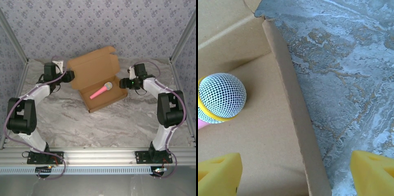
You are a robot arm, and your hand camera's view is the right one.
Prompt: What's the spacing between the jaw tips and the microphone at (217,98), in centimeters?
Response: 9.5

